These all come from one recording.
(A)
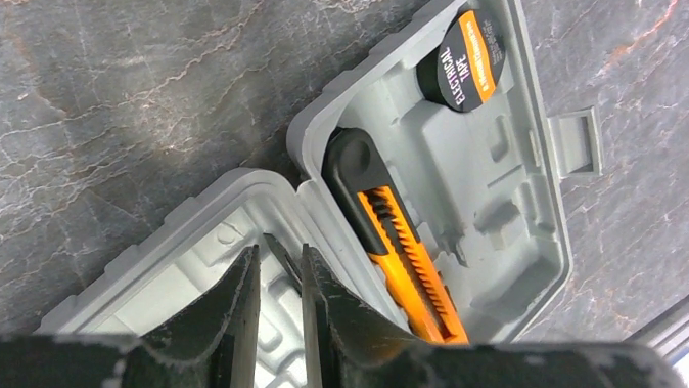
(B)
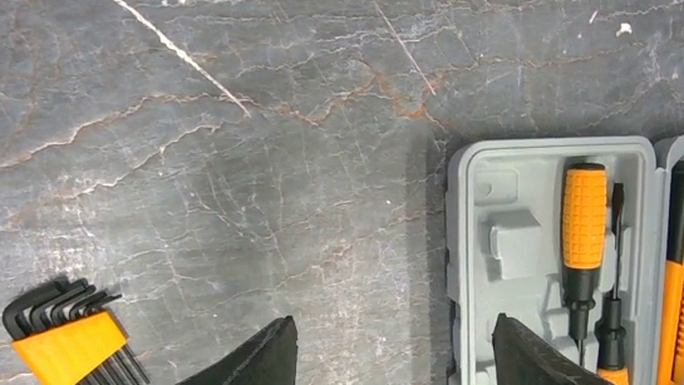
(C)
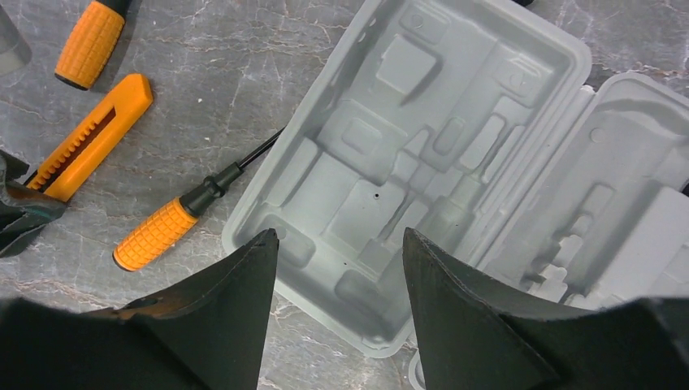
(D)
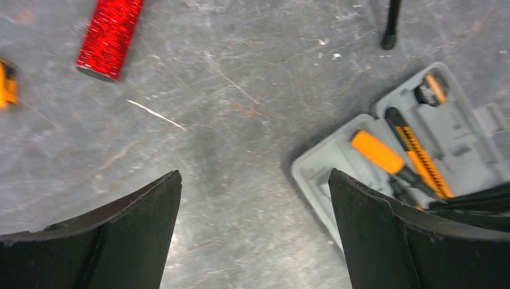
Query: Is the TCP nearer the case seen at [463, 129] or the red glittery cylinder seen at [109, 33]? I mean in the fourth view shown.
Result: closer: the red glittery cylinder
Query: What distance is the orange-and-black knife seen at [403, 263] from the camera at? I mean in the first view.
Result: Estimated at 0.203 m.
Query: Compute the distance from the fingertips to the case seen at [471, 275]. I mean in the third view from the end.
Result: I'd put it at 0.124 m.
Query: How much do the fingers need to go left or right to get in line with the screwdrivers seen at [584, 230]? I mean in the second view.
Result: Around 0.099 m to the right.
